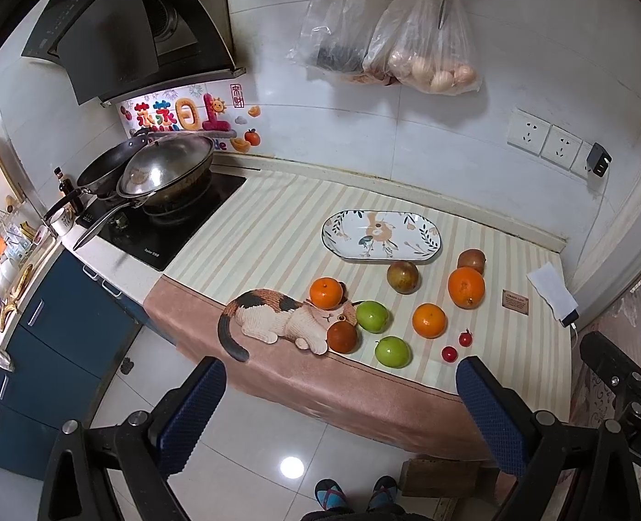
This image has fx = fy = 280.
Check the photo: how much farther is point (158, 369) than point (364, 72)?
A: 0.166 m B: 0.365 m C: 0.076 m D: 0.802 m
D
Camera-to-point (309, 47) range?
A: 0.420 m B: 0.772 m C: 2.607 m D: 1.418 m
A
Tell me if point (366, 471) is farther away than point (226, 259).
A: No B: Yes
B
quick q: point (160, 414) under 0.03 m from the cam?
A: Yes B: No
B
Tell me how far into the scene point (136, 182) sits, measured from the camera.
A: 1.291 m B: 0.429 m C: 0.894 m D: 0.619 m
D
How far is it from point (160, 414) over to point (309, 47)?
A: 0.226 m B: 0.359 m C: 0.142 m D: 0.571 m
D
